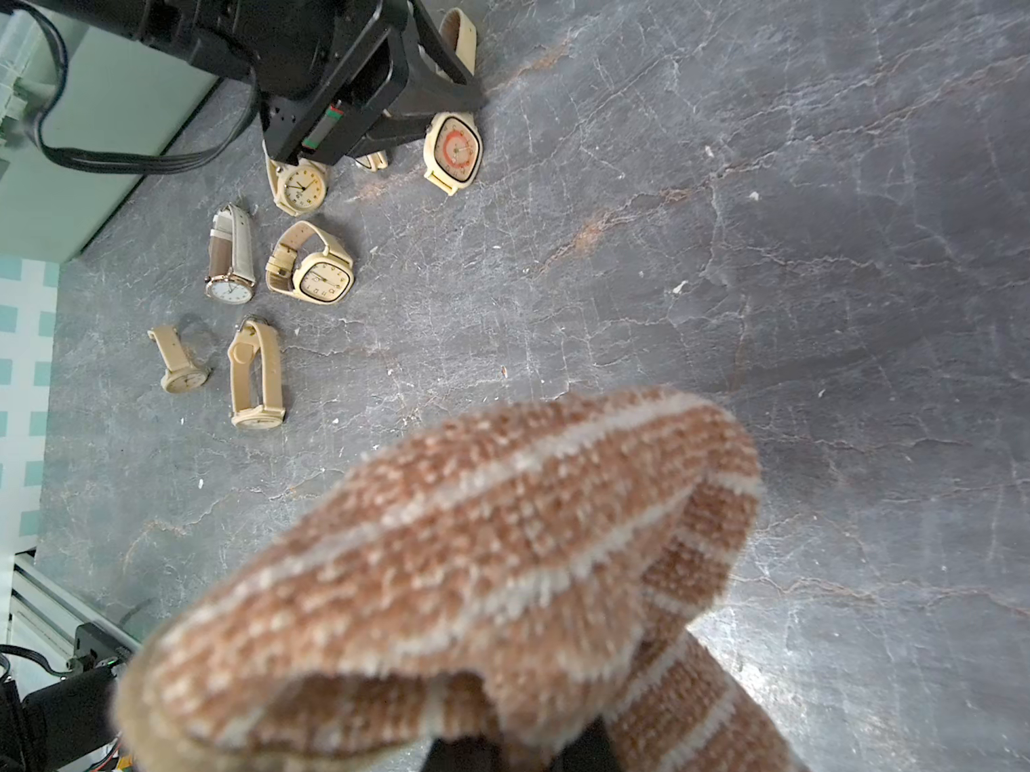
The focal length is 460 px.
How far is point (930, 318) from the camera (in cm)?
17.6
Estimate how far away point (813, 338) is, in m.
0.193
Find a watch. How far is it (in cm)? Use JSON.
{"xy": [232, 280], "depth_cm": 35.2}
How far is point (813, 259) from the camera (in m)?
0.194
